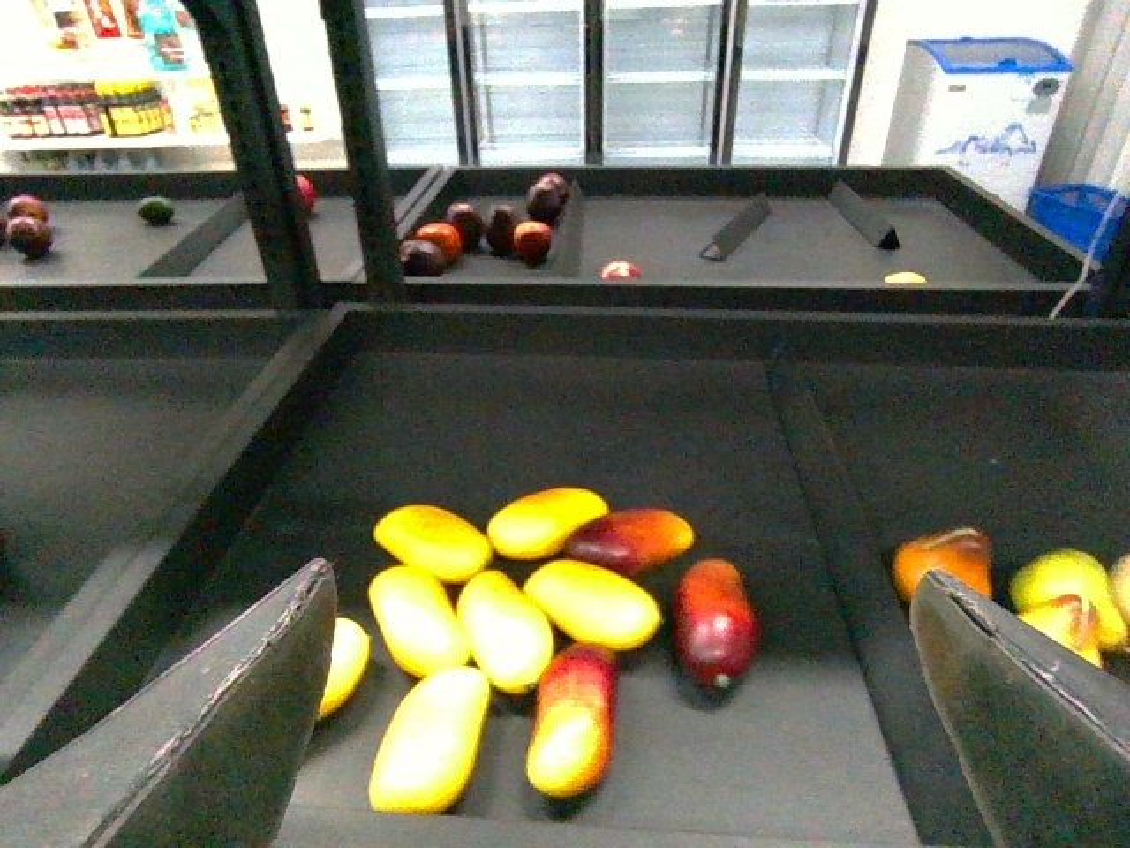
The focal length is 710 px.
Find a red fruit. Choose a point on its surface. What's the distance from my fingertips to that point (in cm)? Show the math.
Where the fingertips would meet: at (620, 590), depth ≈ 10.0 cm
Red fruit: at (715, 619), depth ≈ 54.8 cm
Forward = object depth - fingertip depth = 54.8 - 10.0 = 44.8 cm
Right of the fingertips ≈ 10.9 cm
Down from the fingertips ≈ 12.3 cm
Total distance = sqrt(forward^2 + right^2 + down^2) = sqrt(44.8^2 + 10.9^2 + 12.3^2) = 47.7 cm
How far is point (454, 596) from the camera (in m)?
0.64
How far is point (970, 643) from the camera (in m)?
0.09
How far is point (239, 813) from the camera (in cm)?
7.7
